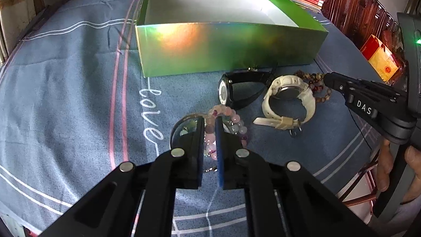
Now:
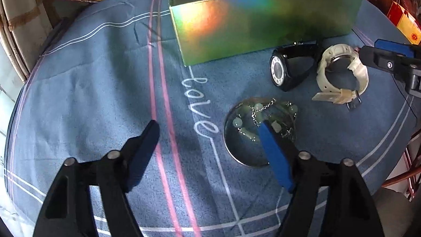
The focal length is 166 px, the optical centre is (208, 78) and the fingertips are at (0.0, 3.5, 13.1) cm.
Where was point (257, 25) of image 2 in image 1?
[217, 50]
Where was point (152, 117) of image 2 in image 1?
[110, 118]
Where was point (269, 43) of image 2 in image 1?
[225, 66]
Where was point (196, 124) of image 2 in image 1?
[145, 130]
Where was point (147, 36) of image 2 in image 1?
[118, 43]
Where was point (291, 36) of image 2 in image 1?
[248, 61]
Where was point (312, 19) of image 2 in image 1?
[273, 48]
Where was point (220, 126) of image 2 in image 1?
[165, 135]
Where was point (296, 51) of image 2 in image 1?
[247, 77]
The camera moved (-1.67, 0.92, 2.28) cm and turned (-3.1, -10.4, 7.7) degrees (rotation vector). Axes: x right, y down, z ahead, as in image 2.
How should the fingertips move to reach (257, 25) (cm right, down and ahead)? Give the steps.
Match in image 1: (217, 50)
Lens distortion: too large to triangulate
Depth by eye ≈ 15.7 cm
Right of the camera ≈ 5.0 cm
Down from the camera ≈ -5.4 cm
Offset = (right, down, depth) - fingertips = (5.0, -5.4, 15.7) - (0.0, 3.5, 13.1) = (5.0, -8.9, 2.6) cm
Between the fingers? no
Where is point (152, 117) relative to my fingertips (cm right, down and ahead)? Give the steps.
Match in image 1: (110, 118)
Lens distortion: too large to triangulate
Depth by eye ≈ 14.7 cm
Right of the camera ≈ -5.2 cm
Down from the camera ≈ 3.6 cm
Offset = (right, down, depth) - fingertips = (-5.2, 3.6, 14.7) - (0.0, 3.5, 13.1) = (-5.2, 0.1, 1.6) cm
Between the fingers? no
